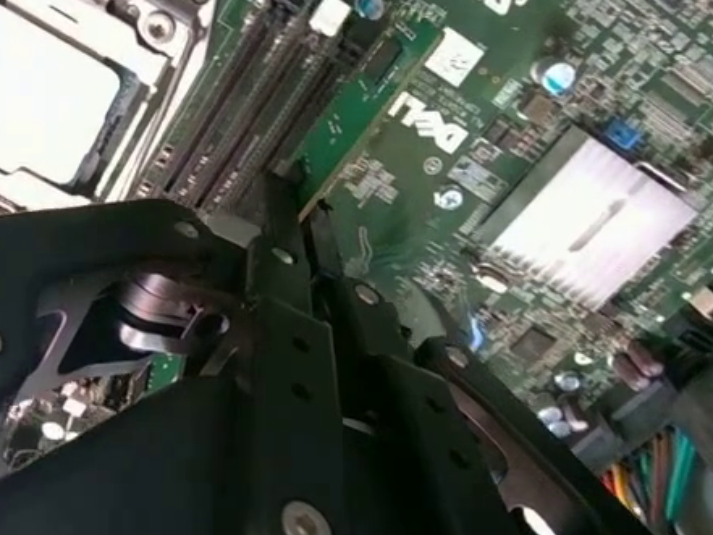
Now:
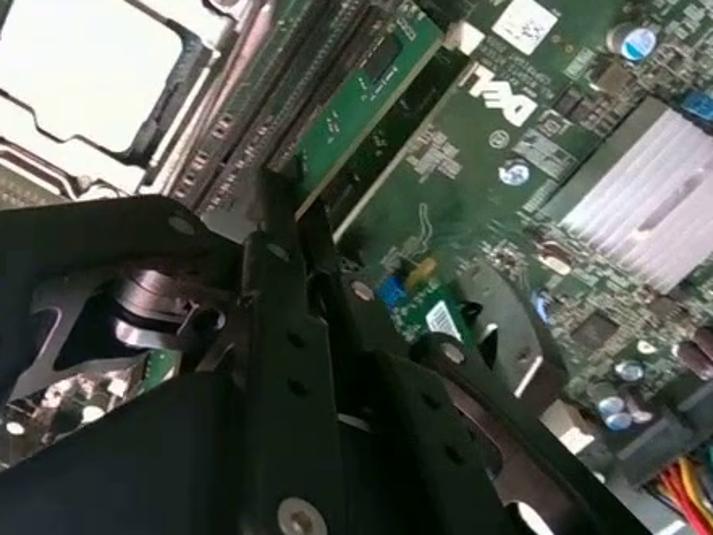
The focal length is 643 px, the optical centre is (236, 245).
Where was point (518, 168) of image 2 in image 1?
[452, 193]
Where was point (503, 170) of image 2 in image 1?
[438, 195]
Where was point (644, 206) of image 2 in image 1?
[573, 227]
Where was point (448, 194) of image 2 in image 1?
[386, 218]
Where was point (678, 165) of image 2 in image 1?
[603, 190]
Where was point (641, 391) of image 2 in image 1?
[579, 401]
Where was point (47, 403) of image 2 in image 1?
[12, 416]
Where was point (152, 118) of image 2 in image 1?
[95, 150]
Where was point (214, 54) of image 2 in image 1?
[151, 89]
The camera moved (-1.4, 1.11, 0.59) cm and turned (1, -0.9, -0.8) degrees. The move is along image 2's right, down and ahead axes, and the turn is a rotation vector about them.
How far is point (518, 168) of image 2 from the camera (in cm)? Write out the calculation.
In image 1: (452, 193)
Lens distortion: small
Corrected for the turn = (452, 193) rotated by (-1, 0.9, 0.8) degrees = (464, 207)
Shift in x = 464 - 518 = -54 px
Pixels from centre = 464 - 236 = 228 px
Depth = (focal length · move right - pixels from centre · move ahead) / shift = (643 · (-1.4) - 228 · 0.59) / (-54) = (-900.2 - 134.52) / (-54) = -1034.72 / (-54) = 19.2 cm
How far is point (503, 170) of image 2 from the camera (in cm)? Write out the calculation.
In image 1: (438, 195)
Lens distortion: small
Corrected for the turn = (438, 195) rotated by (-1, 0.9, 0.8) degrees = (450, 209)
Shift in x = 450 - 503 = -53 px
Pixels from centre = 450 - 236 = 214 px
Depth = (focal length · move right - pixels from centre · move ahead) / shift = (643 · (-1.4) - 214 · 0.59) / (-53) = (-900.2 - 126.26) / (-53) = -1026.46 / (-53) = 19.4 cm
